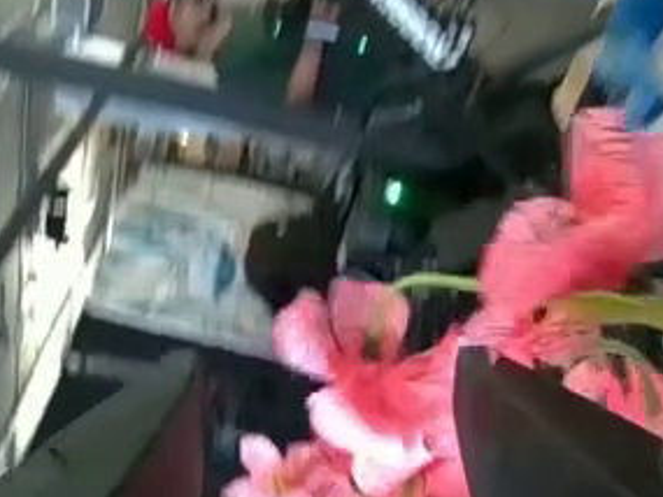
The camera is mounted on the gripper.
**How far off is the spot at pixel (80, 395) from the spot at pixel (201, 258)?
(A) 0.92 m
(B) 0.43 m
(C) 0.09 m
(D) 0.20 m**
A

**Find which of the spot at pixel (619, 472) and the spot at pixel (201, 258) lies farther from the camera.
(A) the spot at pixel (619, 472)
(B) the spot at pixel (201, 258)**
B

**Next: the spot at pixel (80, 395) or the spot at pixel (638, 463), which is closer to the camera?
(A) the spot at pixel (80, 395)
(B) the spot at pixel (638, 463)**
B

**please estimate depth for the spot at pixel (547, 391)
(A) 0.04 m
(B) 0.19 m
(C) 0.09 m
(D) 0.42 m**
C

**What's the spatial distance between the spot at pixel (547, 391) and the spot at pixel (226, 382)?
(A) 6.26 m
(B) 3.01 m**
B

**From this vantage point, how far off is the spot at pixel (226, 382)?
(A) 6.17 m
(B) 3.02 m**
B

